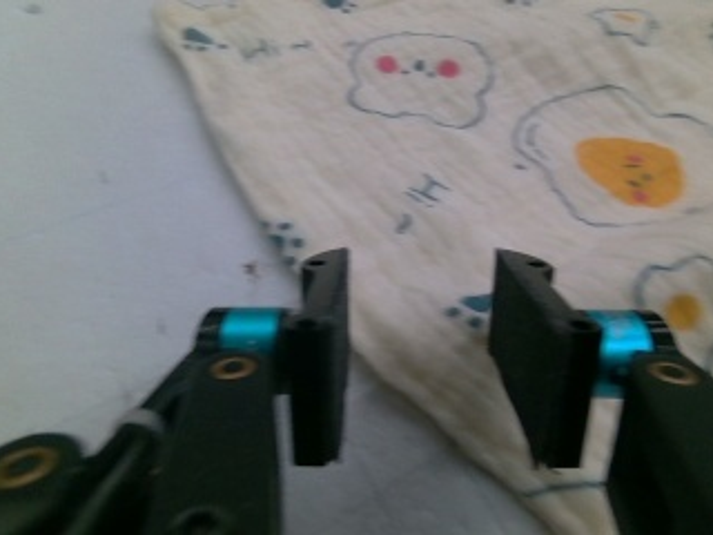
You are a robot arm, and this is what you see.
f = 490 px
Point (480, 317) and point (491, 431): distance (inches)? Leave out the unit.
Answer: 1.2
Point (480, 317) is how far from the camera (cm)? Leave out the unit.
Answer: 12.9
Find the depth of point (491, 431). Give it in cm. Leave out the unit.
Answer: 11.4
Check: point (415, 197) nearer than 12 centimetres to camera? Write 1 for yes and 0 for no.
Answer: 0
